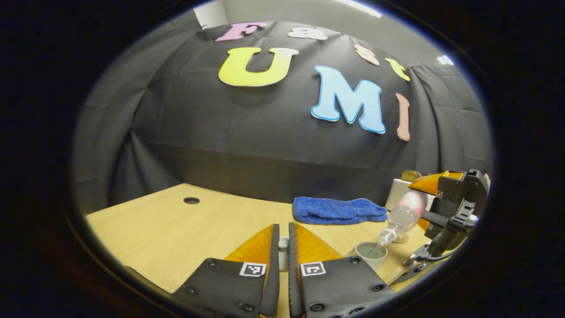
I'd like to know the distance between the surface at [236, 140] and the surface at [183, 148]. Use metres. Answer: around 0.246 metres
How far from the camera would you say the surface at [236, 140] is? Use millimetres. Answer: around 509 millimetres
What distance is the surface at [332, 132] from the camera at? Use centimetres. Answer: around 53.3 centimetres
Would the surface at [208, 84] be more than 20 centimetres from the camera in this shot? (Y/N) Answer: Y
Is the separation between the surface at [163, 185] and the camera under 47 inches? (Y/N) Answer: Y
